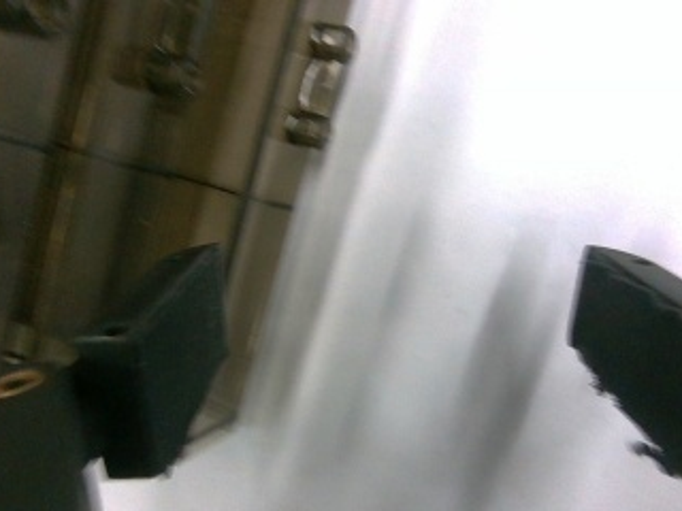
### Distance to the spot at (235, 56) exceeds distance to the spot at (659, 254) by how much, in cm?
2.2

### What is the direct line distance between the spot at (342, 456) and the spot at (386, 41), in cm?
13.2

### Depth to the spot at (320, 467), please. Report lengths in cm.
15.1

